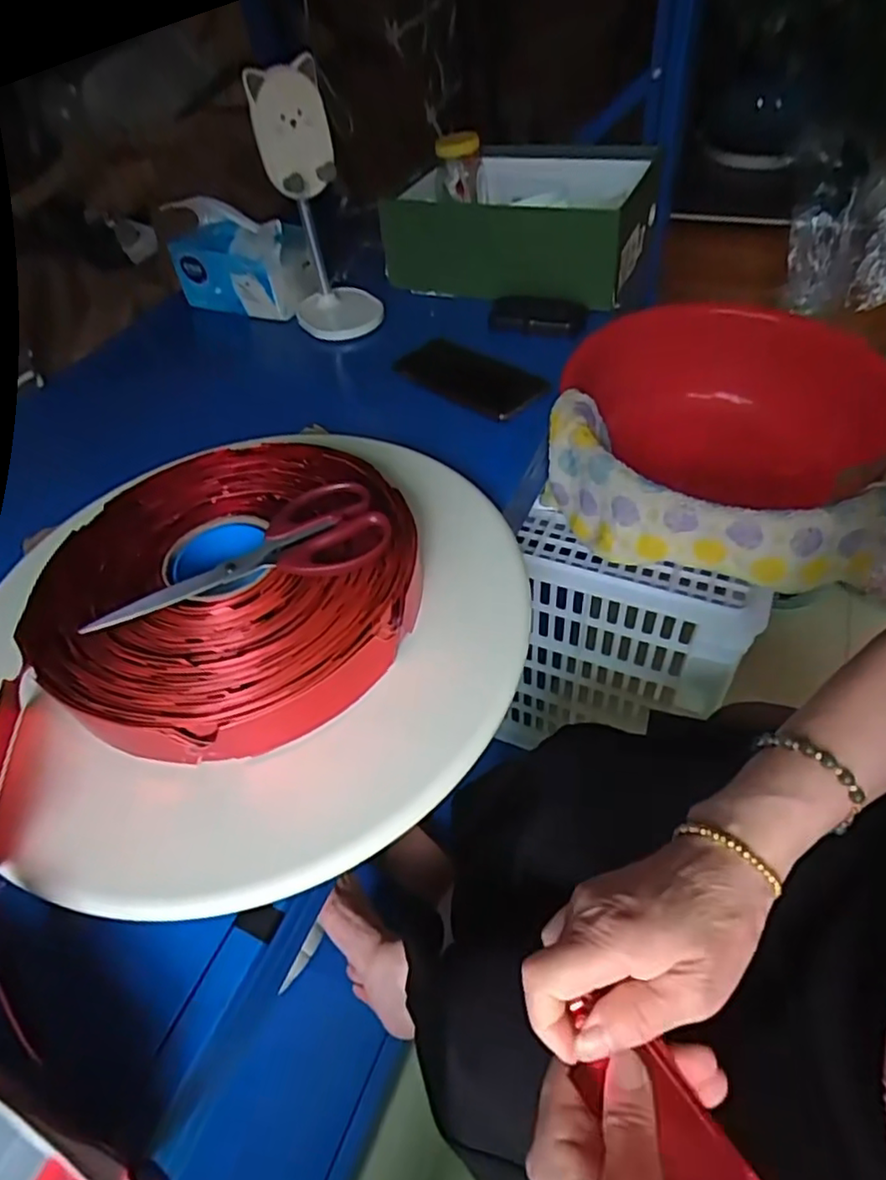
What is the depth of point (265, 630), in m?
0.417
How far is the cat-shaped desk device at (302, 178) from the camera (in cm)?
71.8
